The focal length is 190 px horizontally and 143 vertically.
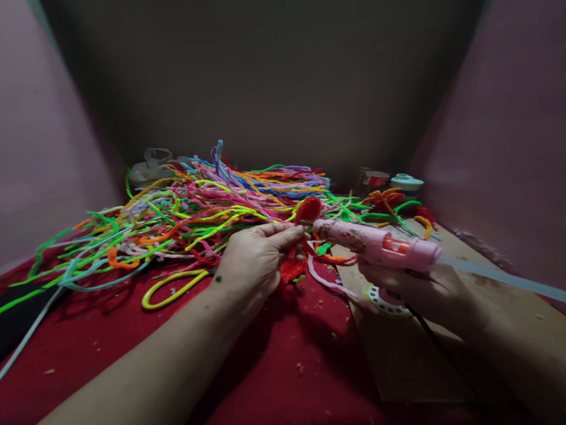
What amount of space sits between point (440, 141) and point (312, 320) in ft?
1.712

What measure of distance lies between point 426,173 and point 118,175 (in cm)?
74.4

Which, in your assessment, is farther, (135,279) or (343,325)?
(135,279)

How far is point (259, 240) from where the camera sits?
0.618ft

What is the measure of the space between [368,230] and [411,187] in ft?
1.210

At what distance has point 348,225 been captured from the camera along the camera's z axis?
0.168 metres

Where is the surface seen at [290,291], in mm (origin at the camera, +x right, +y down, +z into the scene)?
(11, 146, 258)

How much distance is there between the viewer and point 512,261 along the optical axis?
0.956 feet

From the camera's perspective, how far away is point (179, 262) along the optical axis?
0.305 metres

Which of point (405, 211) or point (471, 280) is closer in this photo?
point (471, 280)

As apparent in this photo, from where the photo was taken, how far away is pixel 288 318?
22.5 cm

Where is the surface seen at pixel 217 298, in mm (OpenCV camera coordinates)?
(-51, 90, 147)

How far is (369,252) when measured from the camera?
0.516 feet

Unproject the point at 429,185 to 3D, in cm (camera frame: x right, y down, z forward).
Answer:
(33.3, -8.1, 42.3)

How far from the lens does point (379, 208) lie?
454 mm

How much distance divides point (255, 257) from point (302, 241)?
0.219 feet

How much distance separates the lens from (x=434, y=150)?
41.9 cm

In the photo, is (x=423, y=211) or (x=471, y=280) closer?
(x=471, y=280)

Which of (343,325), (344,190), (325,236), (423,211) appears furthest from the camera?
(344,190)

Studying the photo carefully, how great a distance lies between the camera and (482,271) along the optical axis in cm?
28.7

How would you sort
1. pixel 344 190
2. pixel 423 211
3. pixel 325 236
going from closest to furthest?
pixel 325 236
pixel 423 211
pixel 344 190

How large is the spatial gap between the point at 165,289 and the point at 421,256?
307 millimetres

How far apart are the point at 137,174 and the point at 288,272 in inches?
18.65
